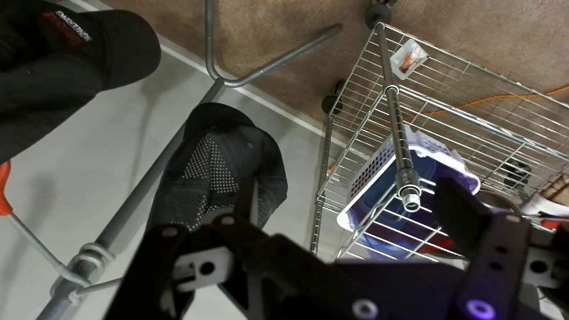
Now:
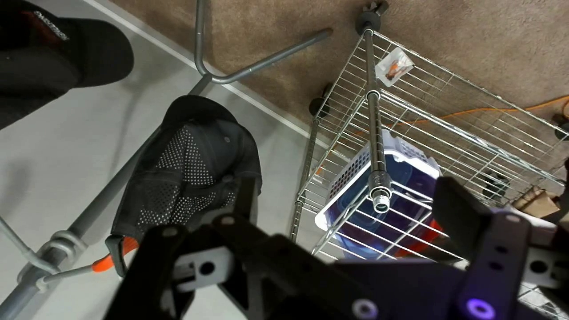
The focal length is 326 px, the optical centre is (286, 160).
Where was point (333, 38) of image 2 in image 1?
[343, 33]
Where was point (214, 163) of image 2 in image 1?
[239, 170]
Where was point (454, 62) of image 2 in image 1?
[469, 50]
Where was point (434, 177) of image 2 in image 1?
[459, 170]
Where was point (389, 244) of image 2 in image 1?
[419, 242]
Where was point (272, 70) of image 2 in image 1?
[283, 70]
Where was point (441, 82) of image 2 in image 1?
[456, 71]
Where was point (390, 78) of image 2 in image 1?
[404, 71]
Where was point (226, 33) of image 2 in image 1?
[235, 35]
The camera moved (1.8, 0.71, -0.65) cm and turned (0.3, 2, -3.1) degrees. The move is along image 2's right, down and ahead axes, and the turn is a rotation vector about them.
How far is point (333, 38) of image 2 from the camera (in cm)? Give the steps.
In image 1: (343, 33)
Lens distortion: small
Corrected for the turn = (343, 33) rotated by (-0.3, -2, 3.1) degrees = (338, 39)
Parallax in x = 338 − 333 = 5 px, too small to triangulate
Estimated depth ≈ 131.3 cm
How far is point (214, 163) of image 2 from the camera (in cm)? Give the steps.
In image 1: (239, 170)
Lens distortion: small
Corrected for the turn = (239, 170) rotated by (-0.3, -2, 3.1) degrees = (227, 169)
Parallax in x = 227 − 214 = 13 px
Pixels from centre = 227 − 286 = -59 px
Depth = (focal length × move right − pixels from centre × move ahead) / parallax = (326 × 1.8 − (-59) × (-0.65)) / 13 = (586.8 − 38.35) / 13 = 548.45 / 13 = 42.2 cm
